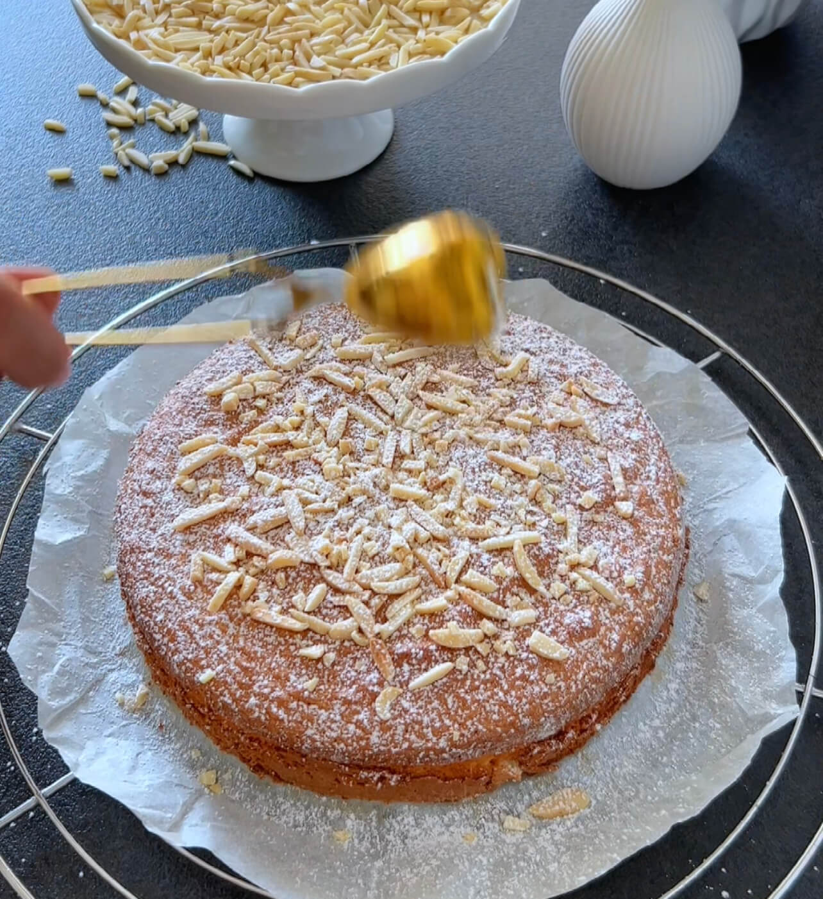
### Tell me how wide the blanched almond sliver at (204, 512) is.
around 0.006 m

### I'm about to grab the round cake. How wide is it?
around 0.211 m

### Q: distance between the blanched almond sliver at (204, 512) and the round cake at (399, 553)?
around 0.077 m

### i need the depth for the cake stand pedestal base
around 0.741 m

